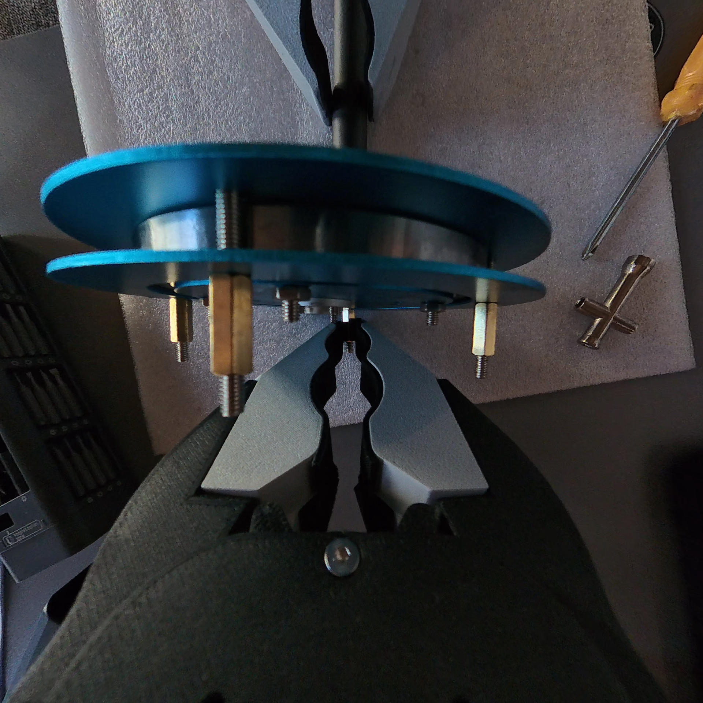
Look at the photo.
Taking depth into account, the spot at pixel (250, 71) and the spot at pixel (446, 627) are 21.8 centimetres apart.
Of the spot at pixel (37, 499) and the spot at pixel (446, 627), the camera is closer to the spot at pixel (446, 627).
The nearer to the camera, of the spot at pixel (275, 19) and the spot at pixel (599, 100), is the spot at pixel (275, 19).
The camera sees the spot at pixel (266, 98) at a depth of 14.8 centimetres.
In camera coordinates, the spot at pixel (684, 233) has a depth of 14.6 centimetres.
